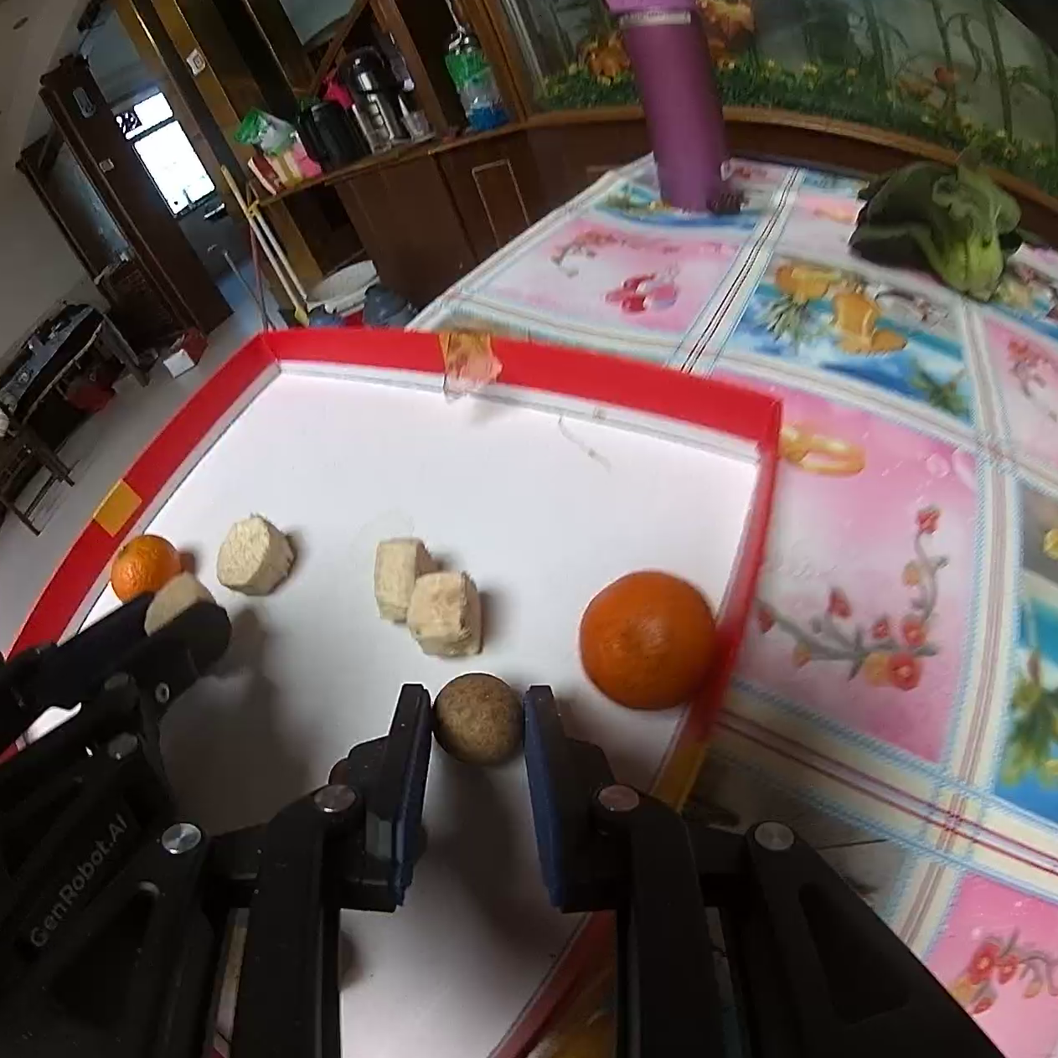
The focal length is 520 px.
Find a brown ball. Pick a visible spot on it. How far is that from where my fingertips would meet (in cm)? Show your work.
Where the fingertips would meet: at (480, 708), depth ≈ 12.9 cm
Brown ball: at (478, 719), depth ≈ 11.0 cm
Forward = object depth − fingertip depth = 11.0 − 12.9 = -1.9 cm
Right of the fingertips ≈ 0.0 cm
Down from the fingertips ≈ -0.3 cm
Total distance = √(forward² + right² + down²) = √((-1.9)² + 0.0² + (-0.3)²) = 1.9 cm
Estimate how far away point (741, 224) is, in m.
0.26
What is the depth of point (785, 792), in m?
0.10
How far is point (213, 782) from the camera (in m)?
0.14
